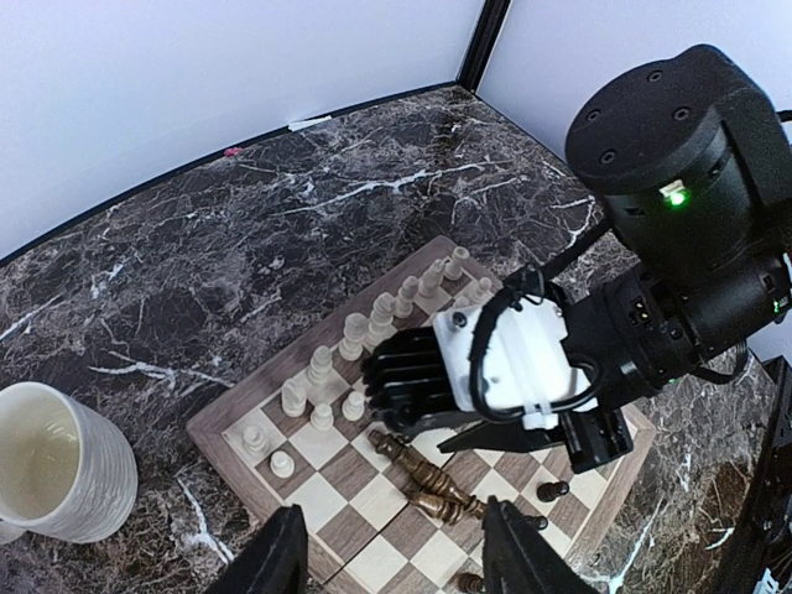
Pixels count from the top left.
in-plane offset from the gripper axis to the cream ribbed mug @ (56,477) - 9.7 inches to the left; 5.0 inches down.
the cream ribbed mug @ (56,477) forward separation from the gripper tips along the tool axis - 3.6 inches.
